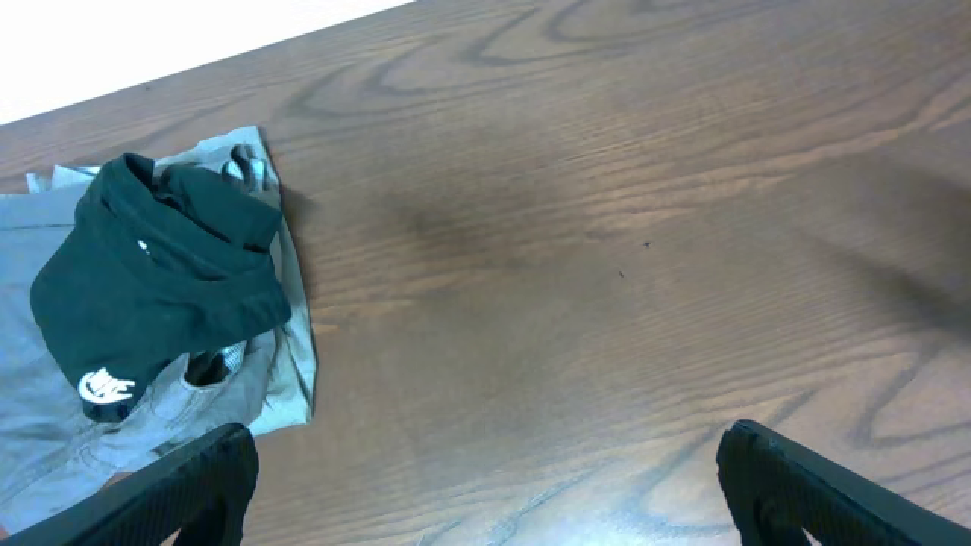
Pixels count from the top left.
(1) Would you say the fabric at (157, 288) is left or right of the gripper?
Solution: left
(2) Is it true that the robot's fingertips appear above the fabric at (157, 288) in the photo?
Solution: no
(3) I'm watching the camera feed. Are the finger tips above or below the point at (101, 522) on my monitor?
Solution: above
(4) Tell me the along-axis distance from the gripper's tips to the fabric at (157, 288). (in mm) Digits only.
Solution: 242
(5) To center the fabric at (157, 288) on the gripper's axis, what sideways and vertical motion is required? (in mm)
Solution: 241 to the left and 94 down
